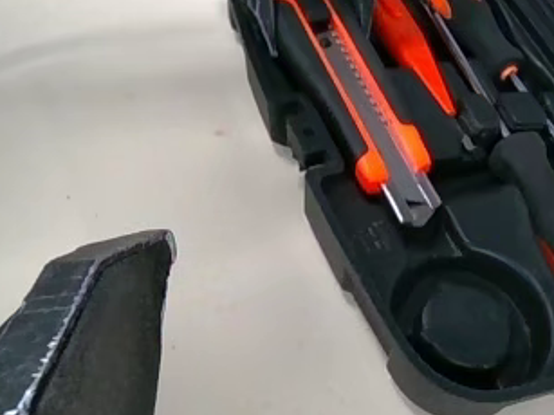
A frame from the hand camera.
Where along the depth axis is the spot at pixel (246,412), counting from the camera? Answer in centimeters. 23.1 centimeters
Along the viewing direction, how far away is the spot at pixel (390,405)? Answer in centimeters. 23.7 centimeters
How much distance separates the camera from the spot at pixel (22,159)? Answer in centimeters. 28.3 centimeters
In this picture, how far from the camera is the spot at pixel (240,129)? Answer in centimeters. 30.5 centimeters
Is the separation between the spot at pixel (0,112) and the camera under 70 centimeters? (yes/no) yes
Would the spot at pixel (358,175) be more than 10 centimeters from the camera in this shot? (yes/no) yes
